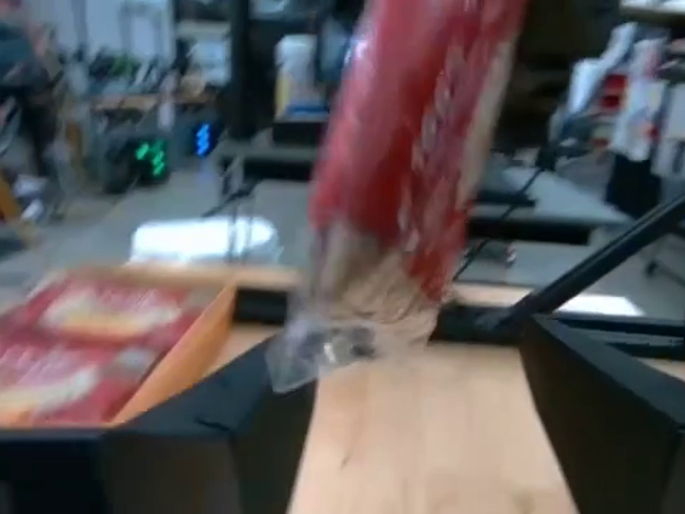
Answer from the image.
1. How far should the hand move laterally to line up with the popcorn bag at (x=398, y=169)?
left by 6 mm
